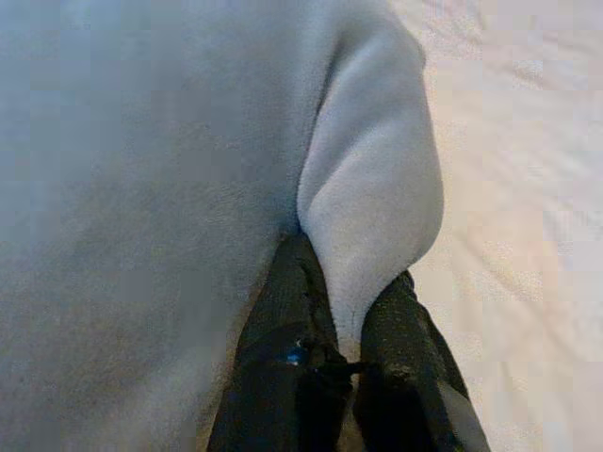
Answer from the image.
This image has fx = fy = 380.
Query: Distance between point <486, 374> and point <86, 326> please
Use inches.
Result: 9.8
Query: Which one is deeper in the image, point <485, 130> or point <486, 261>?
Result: point <485, 130>
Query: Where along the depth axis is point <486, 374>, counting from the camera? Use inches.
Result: 9.6
